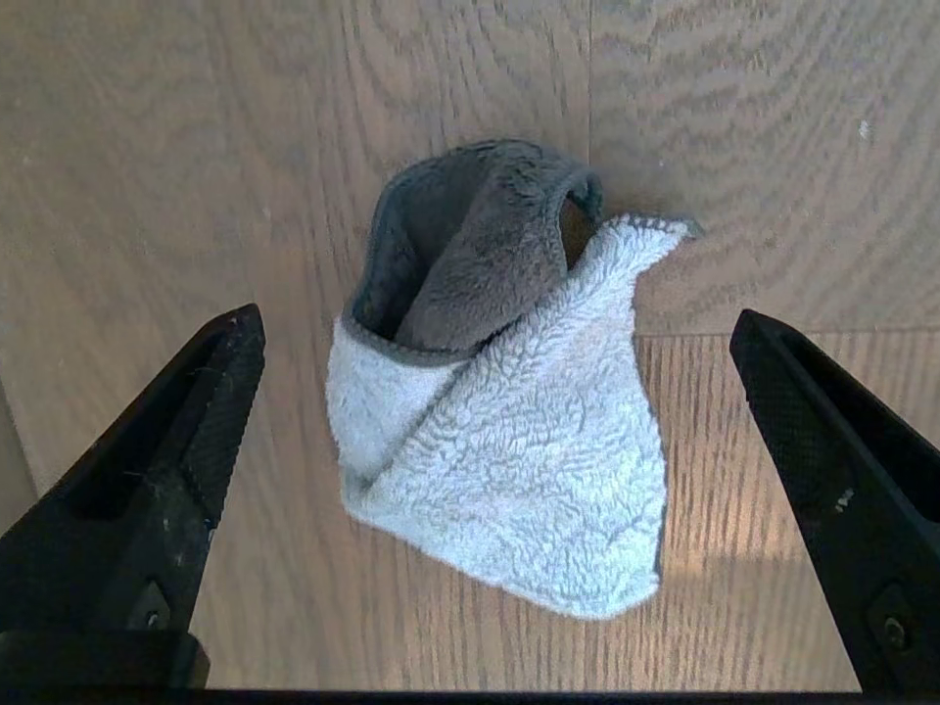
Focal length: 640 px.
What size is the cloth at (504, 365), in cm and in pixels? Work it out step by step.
Real size ≈ 14.5 cm
Opposite edges: (481, 580), (529, 142)
Apparent size = √((529 - 481)² + (580 - 142)²) = 441 px
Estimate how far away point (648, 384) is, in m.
0.23
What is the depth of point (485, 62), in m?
0.20
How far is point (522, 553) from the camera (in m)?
0.21
